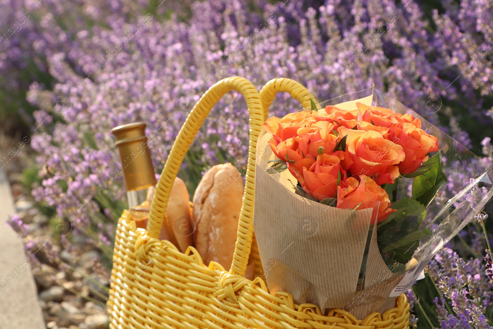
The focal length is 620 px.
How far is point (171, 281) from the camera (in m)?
0.666
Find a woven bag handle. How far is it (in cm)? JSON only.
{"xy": [184, 147], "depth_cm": 70.3}
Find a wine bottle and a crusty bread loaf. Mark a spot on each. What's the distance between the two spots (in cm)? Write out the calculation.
Wine bottle: at (136, 170), depth ≈ 77.8 cm
Crusty bread loaf: at (218, 213), depth ≈ 77.5 cm
Gap across the image ≈ 11.6 cm
Depth gap = 77.8 - 77.5 = 0.3 cm
Straight-line distance = √(gap across the image² + depth gap²) = √(11.6² + 0.3²) = 11.6 cm
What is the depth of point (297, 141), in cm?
54.0
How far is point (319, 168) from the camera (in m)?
0.524
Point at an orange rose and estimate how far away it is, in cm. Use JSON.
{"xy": [372, 155], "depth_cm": 51.7}
